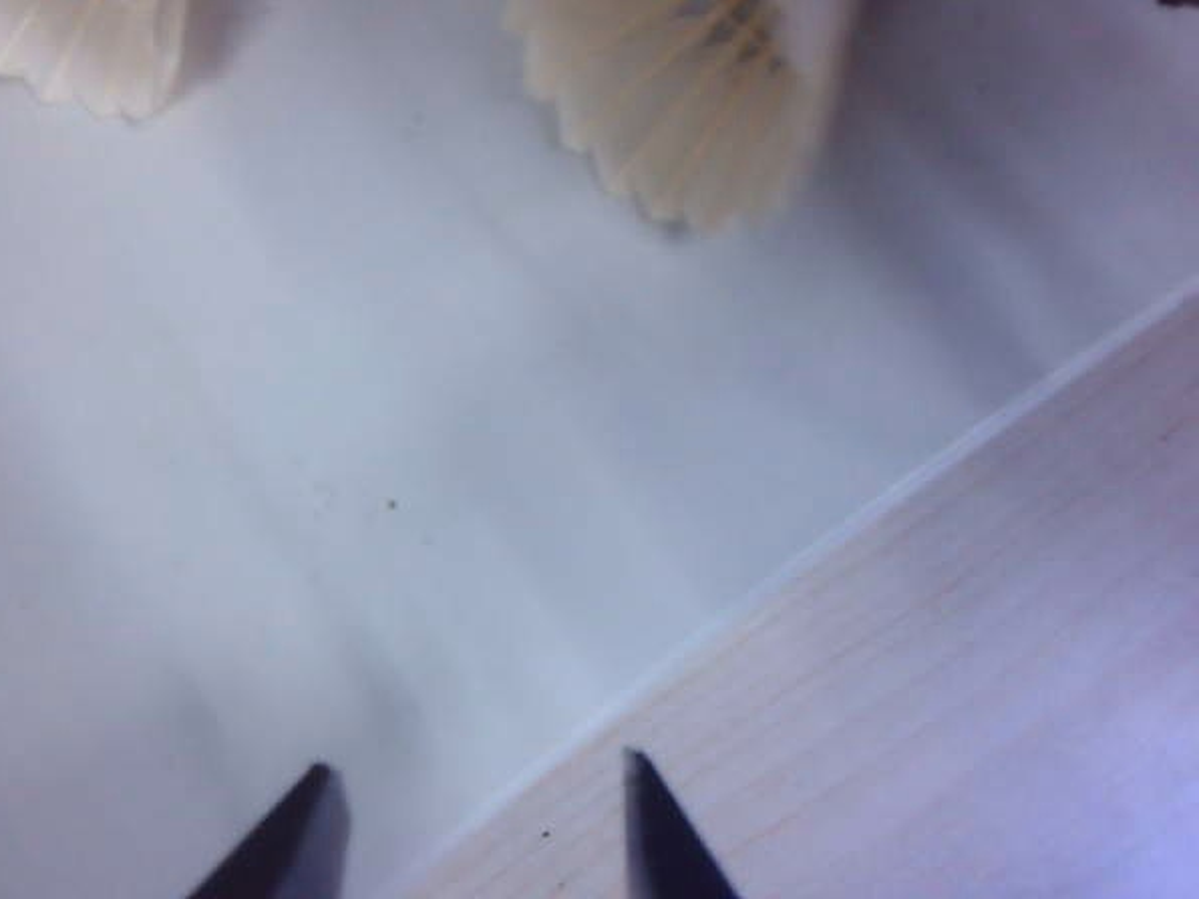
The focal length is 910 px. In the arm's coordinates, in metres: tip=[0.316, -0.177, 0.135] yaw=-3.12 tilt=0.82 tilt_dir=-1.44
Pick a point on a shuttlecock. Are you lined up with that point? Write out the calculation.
Shuttlecock: at (79, 15)
Where the gripper would land if it went straight down: (558, 754)
Offset right in the image ≈ -0.105 m
Offset up in the image ≈ 0.147 m
Image right, in the arm's axes = (cos(yaw), sin(yaw)) = (cos(-3.12), sin(-3.12)) = (-1.000, -0.022)
Image up, in the arm's axes = (-sin(yaw), cos(yaw)) = (0.022, -1.000)
Move = offset right × image right + offset up × image up = -0.105 × (-1.000, -0.022) + 0.147 × (0.022, -1.000) = (0.108, -0.145) m
New position = tip + move = (0.316, -0.177) + (0.108, -0.145) = (0.424, -0.322) m
Distance to move = √(0.108² + (-0.145)²) = 0.181 m
Lined up (within 0.02 m)? 0.181 ≥ 0.02, so no
